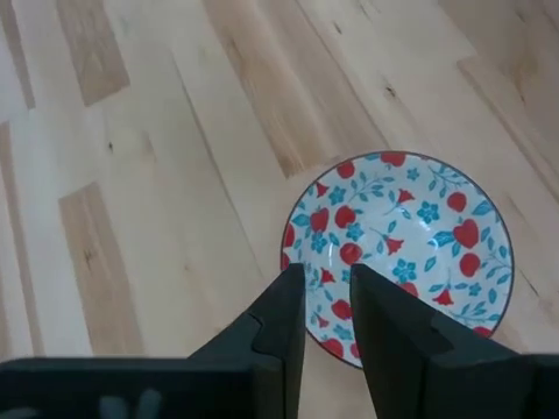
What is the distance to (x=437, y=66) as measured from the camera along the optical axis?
0.287m

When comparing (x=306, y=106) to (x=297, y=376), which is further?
(x=306, y=106)

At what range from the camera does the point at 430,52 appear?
292mm

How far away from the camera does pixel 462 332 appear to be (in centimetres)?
6.4

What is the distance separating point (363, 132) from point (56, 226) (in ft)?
0.836

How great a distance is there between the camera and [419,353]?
6.0 centimetres

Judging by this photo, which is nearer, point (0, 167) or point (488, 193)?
point (488, 193)

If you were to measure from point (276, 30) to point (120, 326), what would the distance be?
268 mm

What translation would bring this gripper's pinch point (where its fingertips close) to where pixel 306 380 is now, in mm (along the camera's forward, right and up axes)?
(130, 4, -89)

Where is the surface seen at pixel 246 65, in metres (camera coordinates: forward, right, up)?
(0.320, -0.028, 0.122)

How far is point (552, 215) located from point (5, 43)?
504mm

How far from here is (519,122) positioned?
0.860ft

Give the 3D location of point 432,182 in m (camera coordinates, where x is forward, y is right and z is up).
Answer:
(0.216, 0.089, 0.016)

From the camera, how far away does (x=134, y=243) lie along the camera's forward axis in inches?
11.41

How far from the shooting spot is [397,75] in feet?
0.957

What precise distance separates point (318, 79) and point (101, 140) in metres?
0.189

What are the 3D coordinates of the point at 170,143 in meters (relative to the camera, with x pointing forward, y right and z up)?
(0.311, -0.089, 0.054)

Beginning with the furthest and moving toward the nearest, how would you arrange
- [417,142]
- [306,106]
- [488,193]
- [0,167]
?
[0,167] → [306,106] → [417,142] → [488,193]

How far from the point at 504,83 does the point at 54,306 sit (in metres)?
0.376

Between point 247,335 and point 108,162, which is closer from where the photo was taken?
point 247,335

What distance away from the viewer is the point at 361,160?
217 mm

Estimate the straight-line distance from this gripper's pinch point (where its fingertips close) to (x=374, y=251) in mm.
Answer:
145

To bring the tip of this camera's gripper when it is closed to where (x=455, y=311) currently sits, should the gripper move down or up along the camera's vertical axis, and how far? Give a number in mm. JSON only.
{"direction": "down", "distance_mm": 38}

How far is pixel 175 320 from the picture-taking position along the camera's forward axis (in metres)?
0.266

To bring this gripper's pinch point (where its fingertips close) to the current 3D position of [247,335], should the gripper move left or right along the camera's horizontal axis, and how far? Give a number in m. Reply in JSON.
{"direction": "left", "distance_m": 0.019}

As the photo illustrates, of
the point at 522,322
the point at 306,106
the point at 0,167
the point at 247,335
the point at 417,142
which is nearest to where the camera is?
the point at 247,335

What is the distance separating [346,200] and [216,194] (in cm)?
10.5
